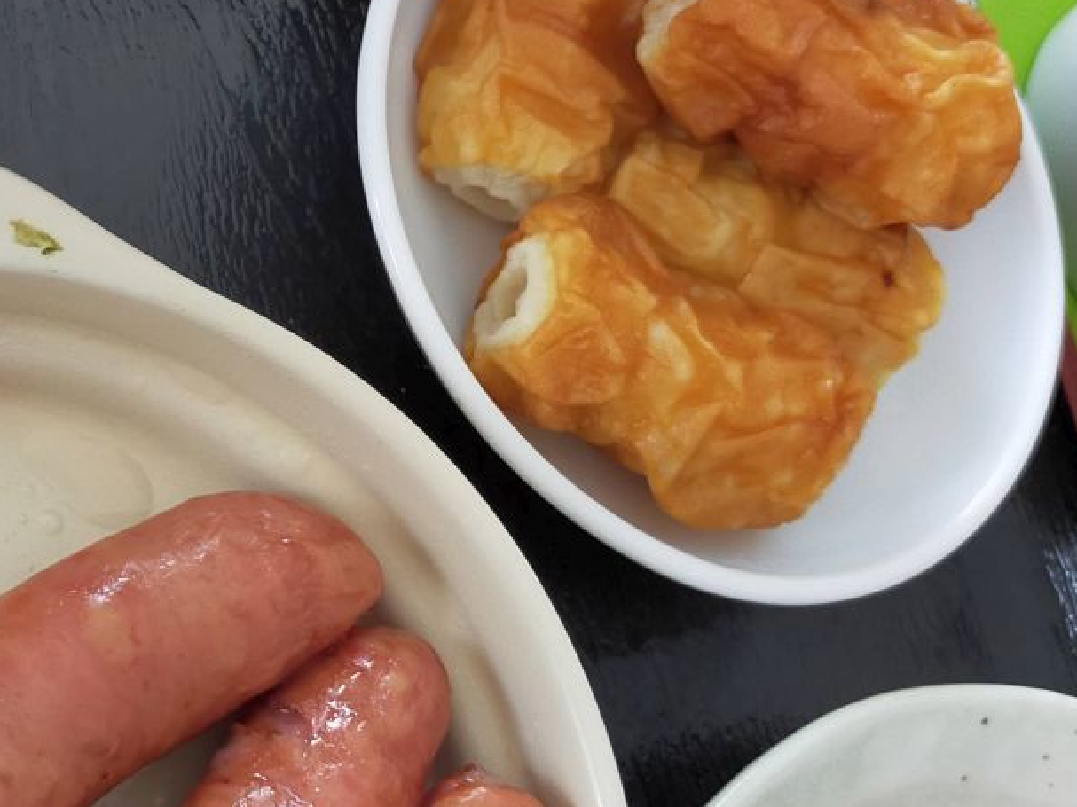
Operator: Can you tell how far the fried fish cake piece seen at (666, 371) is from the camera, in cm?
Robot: 30.7
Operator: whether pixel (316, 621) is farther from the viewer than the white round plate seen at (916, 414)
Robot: No.
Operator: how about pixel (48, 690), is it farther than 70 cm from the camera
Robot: No.
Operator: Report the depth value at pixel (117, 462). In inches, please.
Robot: 12.0
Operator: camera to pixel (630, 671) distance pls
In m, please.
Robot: 0.322
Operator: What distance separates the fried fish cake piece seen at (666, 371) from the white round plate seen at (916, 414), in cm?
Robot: 4.9
